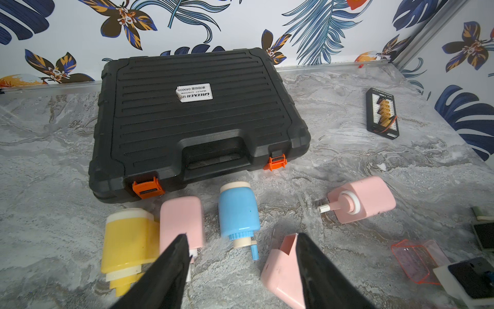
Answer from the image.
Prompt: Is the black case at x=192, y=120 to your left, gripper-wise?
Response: Yes.

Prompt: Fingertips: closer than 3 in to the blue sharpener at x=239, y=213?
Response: No.

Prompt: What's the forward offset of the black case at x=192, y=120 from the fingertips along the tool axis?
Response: 22.7 cm.

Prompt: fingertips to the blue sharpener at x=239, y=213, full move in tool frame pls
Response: Left: 0.6 cm, down: 9.4 cm, forward: 10.8 cm.

